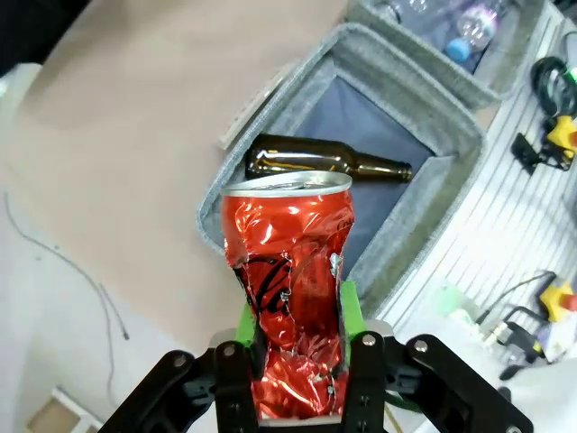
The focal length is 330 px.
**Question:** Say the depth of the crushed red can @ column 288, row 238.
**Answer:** 11.8 cm

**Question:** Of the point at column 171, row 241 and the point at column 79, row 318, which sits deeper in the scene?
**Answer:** The point at column 79, row 318

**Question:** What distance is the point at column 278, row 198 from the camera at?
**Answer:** 11.7 cm

